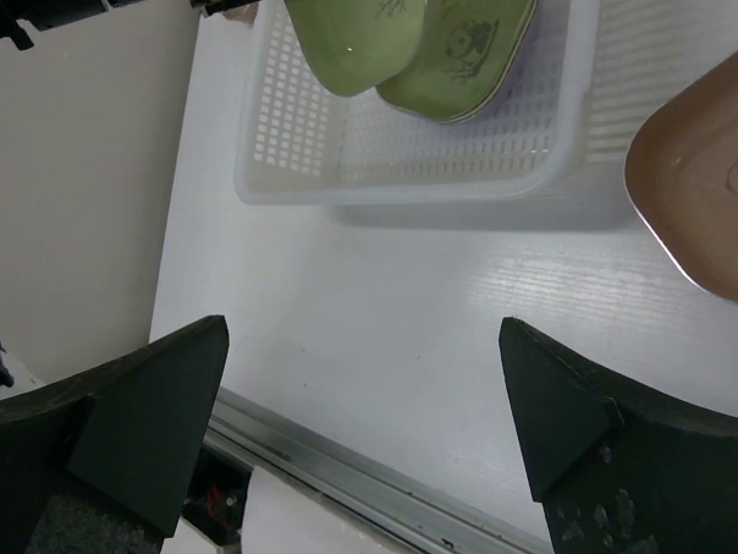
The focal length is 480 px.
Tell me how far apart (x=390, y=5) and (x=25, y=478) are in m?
0.359

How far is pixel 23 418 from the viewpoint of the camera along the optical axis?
0.070 metres

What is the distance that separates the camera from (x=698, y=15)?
1.040 feet

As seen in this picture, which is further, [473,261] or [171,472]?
[473,261]

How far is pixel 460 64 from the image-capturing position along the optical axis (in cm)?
42.0

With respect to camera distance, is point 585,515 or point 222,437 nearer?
point 585,515

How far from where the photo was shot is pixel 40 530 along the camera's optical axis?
0.072m

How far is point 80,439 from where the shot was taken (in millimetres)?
79

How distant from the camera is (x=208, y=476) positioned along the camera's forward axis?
0.635 m

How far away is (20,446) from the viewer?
0.066 m

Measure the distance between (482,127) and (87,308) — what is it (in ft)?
2.329

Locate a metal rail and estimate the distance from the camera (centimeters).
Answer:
(381,502), 46.1 centimeters

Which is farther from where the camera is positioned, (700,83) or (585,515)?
(700,83)

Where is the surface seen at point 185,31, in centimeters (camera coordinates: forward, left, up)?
(86.7, 33.6, 44.9)

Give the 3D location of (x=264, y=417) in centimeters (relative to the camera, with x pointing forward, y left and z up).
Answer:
(59.2, 12.7, -17.2)

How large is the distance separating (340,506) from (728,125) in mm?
467

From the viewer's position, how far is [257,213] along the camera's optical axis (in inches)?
25.36

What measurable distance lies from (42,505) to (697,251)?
1.136ft
